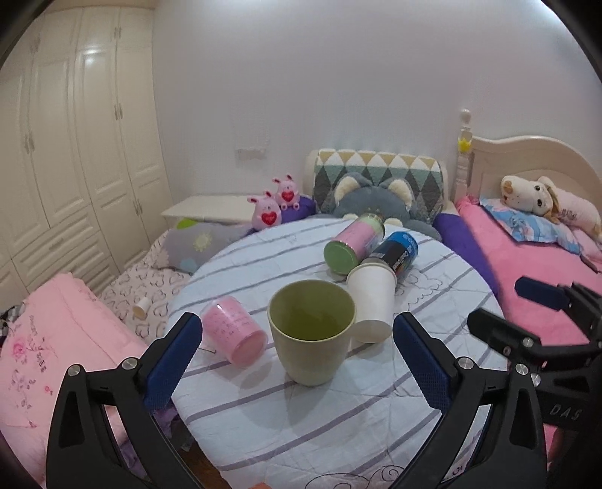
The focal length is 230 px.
Point [204, 434] has a depth from the camera of 16.7 centimeters.
The camera sees point [347, 114] at a depth of 108.0 centimeters.
The real-world distance between point [135, 349] and point [221, 248] is approximately 65.7 centimeters.
From where the picture was taken, point [221, 248] is about 109.1 centimeters away.
The estimated depth of point [242, 71] from the camera is 111.8 centimeters.
